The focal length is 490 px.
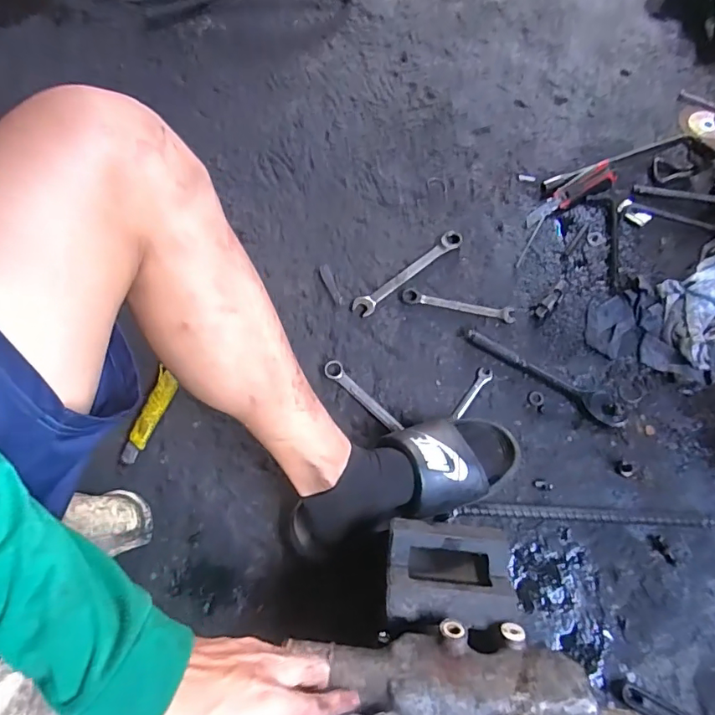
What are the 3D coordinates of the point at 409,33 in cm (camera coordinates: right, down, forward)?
(10.8, -67.0, 102.2)

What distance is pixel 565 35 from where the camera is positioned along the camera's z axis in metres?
1.04

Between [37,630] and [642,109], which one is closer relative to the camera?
[37,630]

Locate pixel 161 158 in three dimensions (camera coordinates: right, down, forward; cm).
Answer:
(-15.2, -15.4, 38.2)

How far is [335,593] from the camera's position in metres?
0.62

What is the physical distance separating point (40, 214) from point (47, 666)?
303mm

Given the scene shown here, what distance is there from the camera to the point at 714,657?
0.57 m

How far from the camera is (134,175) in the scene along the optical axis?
36.1 centimetres

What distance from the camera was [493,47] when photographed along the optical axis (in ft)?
3.41

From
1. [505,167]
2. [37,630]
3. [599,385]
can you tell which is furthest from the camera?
[505,167]

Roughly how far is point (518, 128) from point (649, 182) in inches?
9.83

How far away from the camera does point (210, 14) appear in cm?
111.2

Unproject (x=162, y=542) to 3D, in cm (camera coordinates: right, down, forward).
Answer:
(-25.2, 23.9, 63.8)

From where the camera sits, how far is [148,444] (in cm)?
69.2

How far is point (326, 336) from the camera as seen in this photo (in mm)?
747

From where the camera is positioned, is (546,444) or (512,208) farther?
(512,208)

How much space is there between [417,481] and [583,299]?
41.6 cm

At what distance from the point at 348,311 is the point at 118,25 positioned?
2.967ft

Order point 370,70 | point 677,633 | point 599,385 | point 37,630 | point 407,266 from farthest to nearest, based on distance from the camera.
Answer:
point 370,70
point 407,266
point 599,385
point 677,633
point 37,630

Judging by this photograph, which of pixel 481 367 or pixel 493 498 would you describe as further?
pixel 481 367

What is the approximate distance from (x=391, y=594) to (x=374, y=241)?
560 mm

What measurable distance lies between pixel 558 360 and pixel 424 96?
0.59m

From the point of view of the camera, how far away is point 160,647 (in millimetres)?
314
